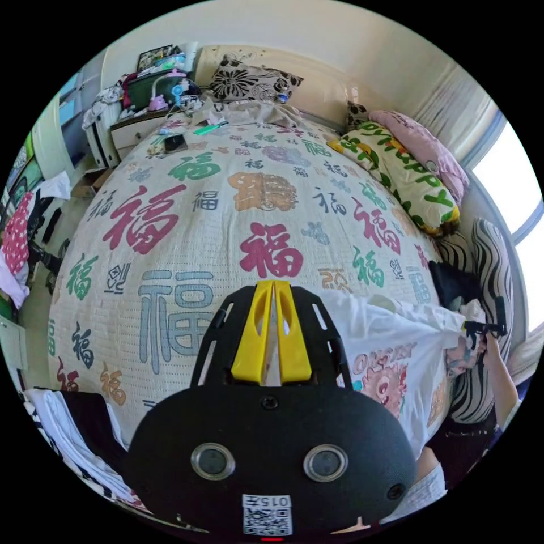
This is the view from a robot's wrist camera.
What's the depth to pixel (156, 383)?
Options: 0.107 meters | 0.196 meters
0.196 meters
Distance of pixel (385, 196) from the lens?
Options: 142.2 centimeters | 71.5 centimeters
71.5 centimeters
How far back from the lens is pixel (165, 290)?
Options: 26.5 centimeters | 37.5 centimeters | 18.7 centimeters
26.5 centimeters
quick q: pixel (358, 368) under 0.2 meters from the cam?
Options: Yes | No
No
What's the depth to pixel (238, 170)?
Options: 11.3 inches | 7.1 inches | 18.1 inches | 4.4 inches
18.1 inches
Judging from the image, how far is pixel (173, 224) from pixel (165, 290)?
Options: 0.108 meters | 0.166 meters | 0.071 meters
0.166 meters
